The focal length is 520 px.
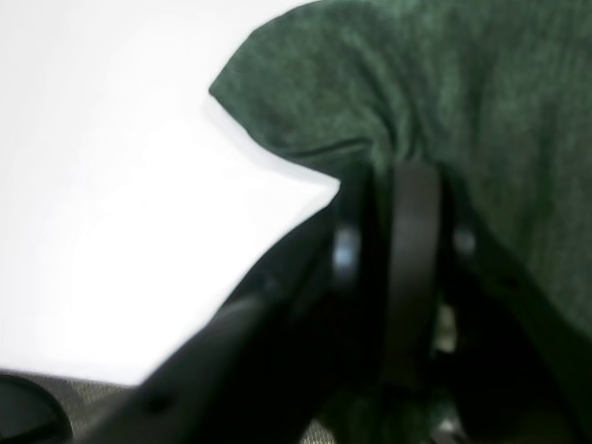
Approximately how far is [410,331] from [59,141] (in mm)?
110

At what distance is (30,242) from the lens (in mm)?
154

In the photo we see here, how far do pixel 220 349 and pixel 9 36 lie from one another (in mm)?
123

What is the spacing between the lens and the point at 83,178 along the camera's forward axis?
15.3 cm

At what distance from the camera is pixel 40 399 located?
824mm

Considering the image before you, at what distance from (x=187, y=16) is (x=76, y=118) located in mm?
40

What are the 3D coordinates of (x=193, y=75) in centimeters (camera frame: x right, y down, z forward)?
(-2.6, -4.0, 15.1)

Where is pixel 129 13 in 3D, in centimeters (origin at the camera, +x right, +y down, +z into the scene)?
(-4.3, -5.6, 15.3)

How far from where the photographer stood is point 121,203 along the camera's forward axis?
0.498ft

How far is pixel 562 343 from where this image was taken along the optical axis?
66mm

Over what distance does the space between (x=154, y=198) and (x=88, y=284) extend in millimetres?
28

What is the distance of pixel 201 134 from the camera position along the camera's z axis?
0.151 m

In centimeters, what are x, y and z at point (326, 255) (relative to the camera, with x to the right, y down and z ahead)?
(0.6, 0.6, 9.3)

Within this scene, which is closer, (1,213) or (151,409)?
(151,409)

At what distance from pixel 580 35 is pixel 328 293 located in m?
0.112

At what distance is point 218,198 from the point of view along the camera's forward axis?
15.0 cm

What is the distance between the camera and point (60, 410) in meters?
0.823

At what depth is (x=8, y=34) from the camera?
15.6 cm

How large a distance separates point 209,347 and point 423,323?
3.9 centimetres

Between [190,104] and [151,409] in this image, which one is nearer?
[151,409]
